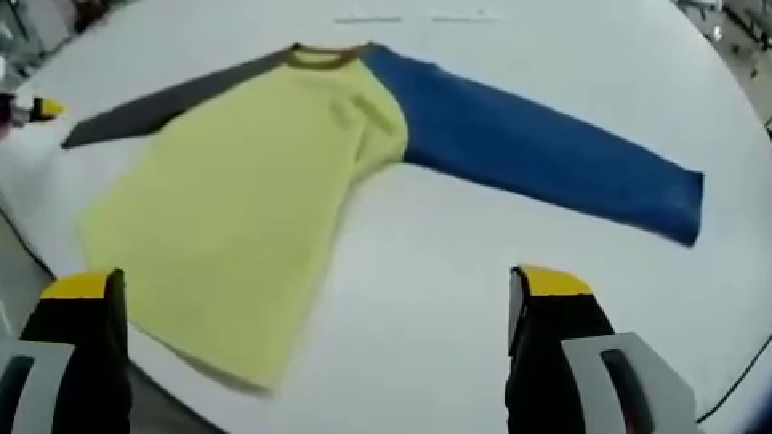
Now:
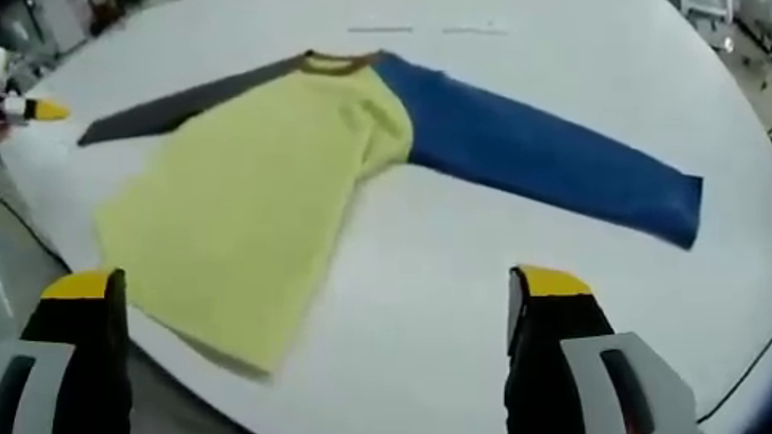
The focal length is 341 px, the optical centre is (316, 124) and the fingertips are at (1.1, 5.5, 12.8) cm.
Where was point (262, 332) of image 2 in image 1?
[259, 341]
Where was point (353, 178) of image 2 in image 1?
[347, 178]
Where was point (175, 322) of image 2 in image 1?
[167, 336]
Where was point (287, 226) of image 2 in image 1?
[279, 231]
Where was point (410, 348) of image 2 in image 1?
[412, 355]
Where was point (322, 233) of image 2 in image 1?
[317, 234]
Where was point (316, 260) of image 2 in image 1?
[313, 261]
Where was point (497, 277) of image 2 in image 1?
[497, 279]
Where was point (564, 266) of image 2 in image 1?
[565, 266]
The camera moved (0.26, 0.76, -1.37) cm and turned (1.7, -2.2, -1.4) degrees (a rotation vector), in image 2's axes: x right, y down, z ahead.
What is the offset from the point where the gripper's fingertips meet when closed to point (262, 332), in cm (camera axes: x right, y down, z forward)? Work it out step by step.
Match in image 1: (259, 341)
Lens distortion: too large to triangulate
Estimated depth ≈ 20.5 cm
Right of the camera ≈ -3.8 cm
Down from the camera ≈ 14.6 cm
From the fingertips = (right, down, depth) − fingertips = (-3.8, 14.6, 20.5) − (1.1, 5.5, 12.8) = (-4.9, 9.1, 7.7) cm
Would the fingertips close on that exact spot? no
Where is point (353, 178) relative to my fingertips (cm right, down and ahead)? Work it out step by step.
Match in image 1: (347, 178)
Lens distortion: small
Corrected for the turn = (347, 178) rotated by (-1.7, 2.2, 1.4) degrees = (359, 190)
Parallax in y = 190 − 178 = 12 px
Pixels from centre = 190 − 124 = 66 px
Depth = (focal length × move down − pixels from centre × move ahead) / parallax = (341 × 0.76 − 66 × (-1.37)) / 12 = (259.16 − (-90.42)) / 12 = 349.58 / 12 = 29.1 cm
Right of the camera = (x − centre x) × depth / focal length = (353 − 316) × 29.1 / 341 = 3.2 cm
Down from the camera = (y − centre y) × depth / focal length = (178 − 124) × 29.1 / 341 = 4.6 cm
From the fingertips = (right, down, depth) − fingertips = (3.2, 4.6, 29.1) − (1.1, 5.5, 12.8) = (2.1, -0.9, 16.3) cm
Would the fingertips close on that exact spot? no
